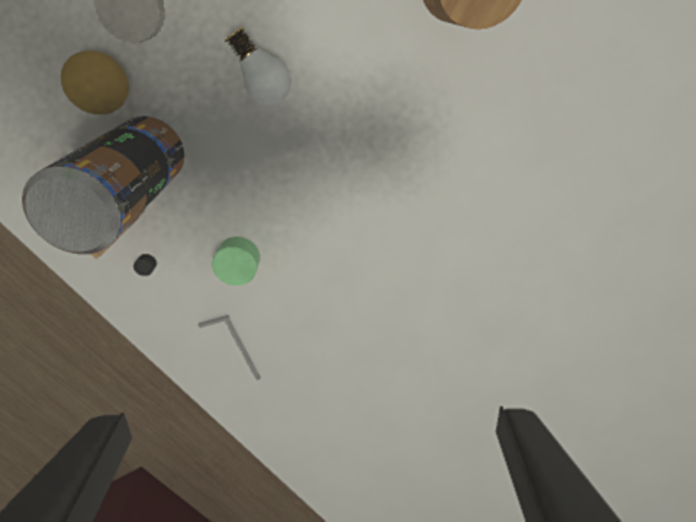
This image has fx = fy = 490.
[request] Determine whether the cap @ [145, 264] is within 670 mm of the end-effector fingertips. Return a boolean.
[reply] true
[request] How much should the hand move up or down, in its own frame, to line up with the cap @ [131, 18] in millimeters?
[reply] 70 mm up
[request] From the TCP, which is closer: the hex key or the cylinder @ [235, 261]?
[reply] the cylinder
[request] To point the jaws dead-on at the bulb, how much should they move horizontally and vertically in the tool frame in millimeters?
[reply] 51 mm left, 39 mm up
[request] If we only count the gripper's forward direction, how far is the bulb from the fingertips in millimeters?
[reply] 274 mm
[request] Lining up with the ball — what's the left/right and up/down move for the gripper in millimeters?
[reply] 160 mm left, 33 mm up
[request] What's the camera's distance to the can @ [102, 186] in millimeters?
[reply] 268 mm
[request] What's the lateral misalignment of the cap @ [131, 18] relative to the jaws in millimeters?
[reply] 139 mm left
